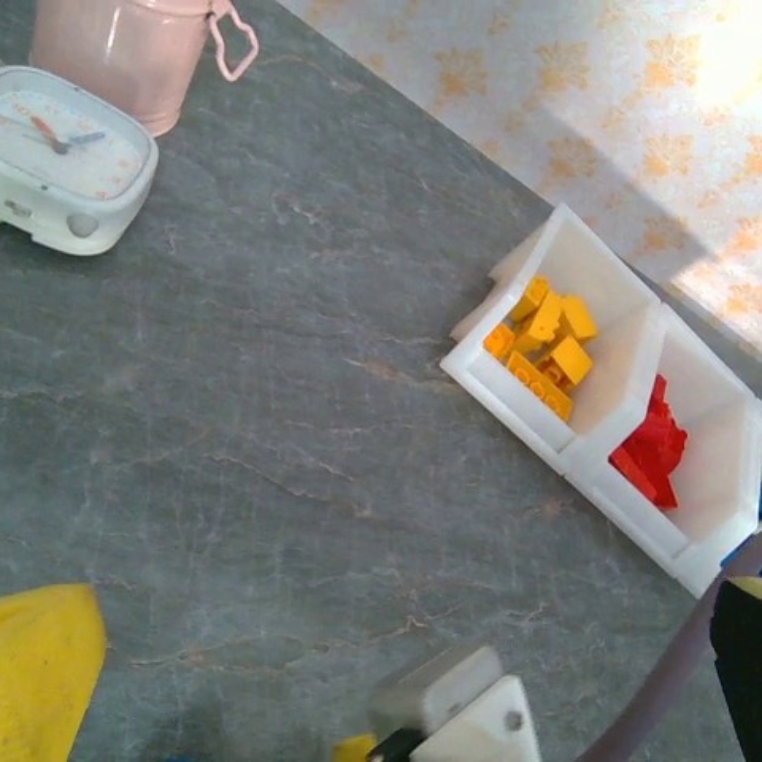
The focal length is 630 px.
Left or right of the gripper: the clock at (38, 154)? Left, judging by the image.
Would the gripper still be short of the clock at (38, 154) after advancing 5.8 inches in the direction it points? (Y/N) Y.
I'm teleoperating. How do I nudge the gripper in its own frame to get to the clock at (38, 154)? You'd move 7.4 inches to the left, 1.5 inches up and 10.4 inches forward.
